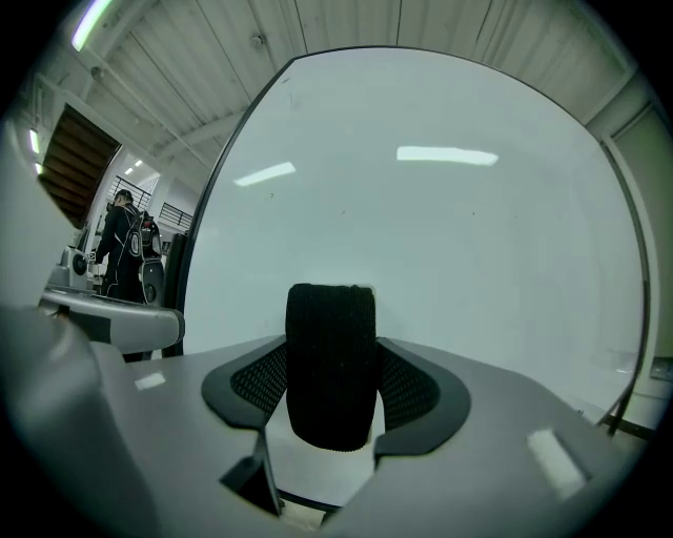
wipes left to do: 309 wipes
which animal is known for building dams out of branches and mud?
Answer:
beavers are known for building dams out of branches and mud.
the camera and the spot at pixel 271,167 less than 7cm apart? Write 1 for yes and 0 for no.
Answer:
0
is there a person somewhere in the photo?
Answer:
yes, there's a person standing off to the left.
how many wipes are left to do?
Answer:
there are 309 wipes left to do.
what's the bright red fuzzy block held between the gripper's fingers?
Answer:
the block between the fingers is actually black, not red.
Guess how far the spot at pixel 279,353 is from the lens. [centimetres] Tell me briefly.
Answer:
Estimated at 7.6cm.
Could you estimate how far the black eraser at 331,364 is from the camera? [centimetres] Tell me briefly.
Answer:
I'd estimate 7.8cm.
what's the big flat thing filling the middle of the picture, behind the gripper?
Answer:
it's a large whiteboard with a shiny white surface.
